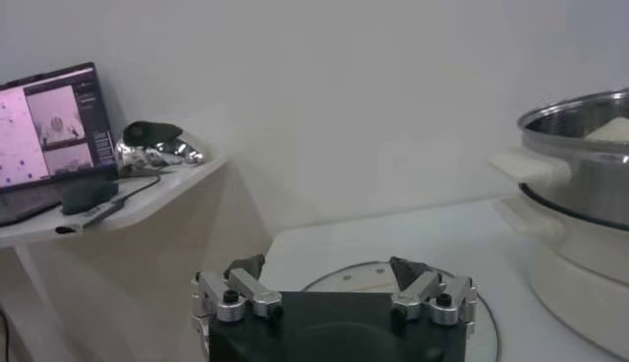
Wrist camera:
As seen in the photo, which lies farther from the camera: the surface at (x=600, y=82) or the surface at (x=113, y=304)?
The surface at (x=113, y=304)
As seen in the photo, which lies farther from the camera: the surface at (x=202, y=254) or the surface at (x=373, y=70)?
The surface at (x=202, y=254)
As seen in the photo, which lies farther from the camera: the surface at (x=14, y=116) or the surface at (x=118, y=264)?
The surface at (x=118, y=264)
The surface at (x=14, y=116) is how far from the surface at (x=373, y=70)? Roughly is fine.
79 centimeters
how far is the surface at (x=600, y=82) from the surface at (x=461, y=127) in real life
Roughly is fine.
25 centimeters
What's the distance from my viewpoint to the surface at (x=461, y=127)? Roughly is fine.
66 centimeters
